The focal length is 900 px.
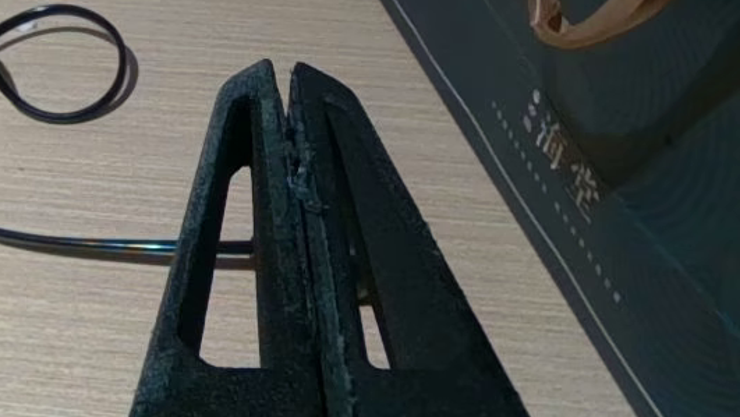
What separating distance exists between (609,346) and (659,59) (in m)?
0.091

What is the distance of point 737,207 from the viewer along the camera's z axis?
8.44 inches

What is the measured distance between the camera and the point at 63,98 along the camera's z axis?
1.091 ft

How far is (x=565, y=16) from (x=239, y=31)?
0.159m

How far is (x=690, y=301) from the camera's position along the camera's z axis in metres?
0.238

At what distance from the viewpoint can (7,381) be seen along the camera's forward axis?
0.250 meters

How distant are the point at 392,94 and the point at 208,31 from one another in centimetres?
8.3

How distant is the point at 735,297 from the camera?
222 millimetres

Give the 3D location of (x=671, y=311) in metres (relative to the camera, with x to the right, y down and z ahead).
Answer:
(0.075, 0.025, 0.247)

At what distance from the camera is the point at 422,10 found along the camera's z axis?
35.0 cm

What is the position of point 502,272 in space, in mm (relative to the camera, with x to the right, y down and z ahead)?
(41, 20, 304)

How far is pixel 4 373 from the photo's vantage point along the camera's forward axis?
0.251 m

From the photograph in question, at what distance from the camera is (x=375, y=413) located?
7.9 cm

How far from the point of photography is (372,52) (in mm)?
371

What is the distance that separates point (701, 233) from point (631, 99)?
0.122ft

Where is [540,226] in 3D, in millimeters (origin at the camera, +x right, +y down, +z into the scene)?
(53, 5, 304)
